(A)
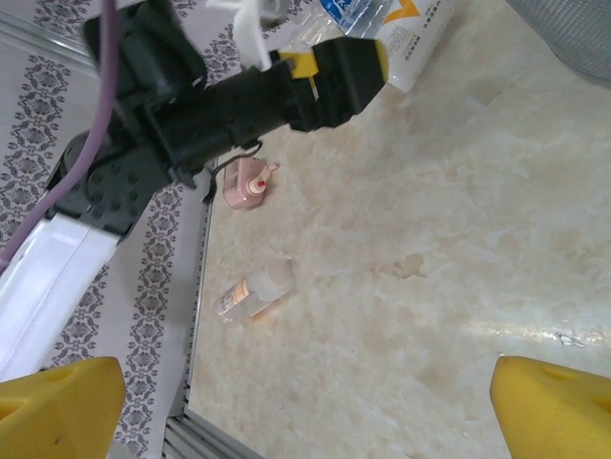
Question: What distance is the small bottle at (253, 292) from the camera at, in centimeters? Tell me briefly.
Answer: From where the picture was taken, the small bottle at (253, 292) is about 54.7 centimetres away.

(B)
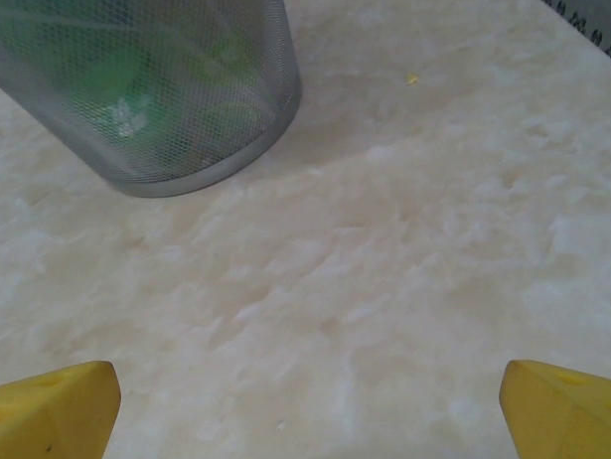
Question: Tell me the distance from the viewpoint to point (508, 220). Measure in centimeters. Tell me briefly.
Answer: The range from the camera to point (508, 220) is 23.5 centimetres.

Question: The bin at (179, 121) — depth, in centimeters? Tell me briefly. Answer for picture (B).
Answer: The camera is separated from the bin at (179, 121) by 26.3 centimetres.

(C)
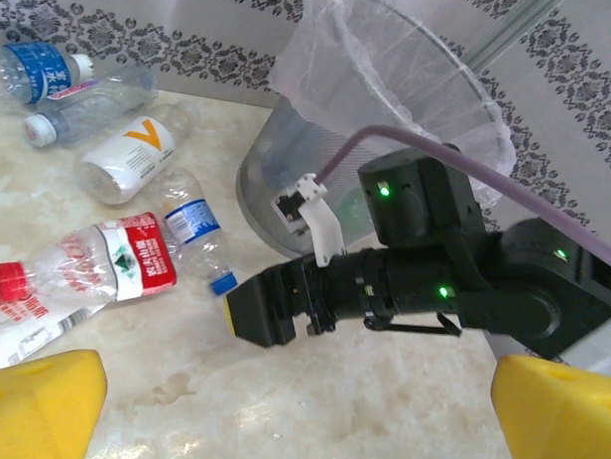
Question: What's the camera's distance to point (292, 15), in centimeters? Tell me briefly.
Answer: The camera sees point (292, 15) at a depth of 55.8 centimetres.

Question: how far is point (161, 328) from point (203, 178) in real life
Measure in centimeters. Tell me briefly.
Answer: The vector from point (203, 178) to point (161, 328) has a length of 22.3 centimetres.

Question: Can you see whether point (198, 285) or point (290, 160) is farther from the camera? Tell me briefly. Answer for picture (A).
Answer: Looking at point (198, 285) and point (290, 160), the one further back is point (198, 285).

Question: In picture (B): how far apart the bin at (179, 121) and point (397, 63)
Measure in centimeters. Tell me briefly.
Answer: The bin at (179, 121) and point (397, 63) are 20.3 centimetres apart.

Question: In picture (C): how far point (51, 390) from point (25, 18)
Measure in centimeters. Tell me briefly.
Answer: The distance from point (51, 390) to point (25, 18) is 52.4 centimetres.

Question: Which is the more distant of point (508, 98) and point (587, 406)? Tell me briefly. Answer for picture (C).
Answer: Of point (508, 98) and point (587, 406), the more remote from the camera is point (508, 98).

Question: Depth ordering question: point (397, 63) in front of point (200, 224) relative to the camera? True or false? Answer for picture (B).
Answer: false

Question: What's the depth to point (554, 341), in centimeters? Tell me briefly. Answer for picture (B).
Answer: The estimated depth of point (554, 341) from the camera is 19.1 centimetres.

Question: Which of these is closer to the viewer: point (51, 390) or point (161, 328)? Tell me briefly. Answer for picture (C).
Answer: Point (51, 390) and point (161, 328) differ in depth, and the closer of them is point (51, 390).

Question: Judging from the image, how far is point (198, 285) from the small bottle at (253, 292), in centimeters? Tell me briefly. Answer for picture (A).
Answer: Taking depth into account, point (198, 285) and the small bottle at (253, 292) are 35.7 centimetres apart.

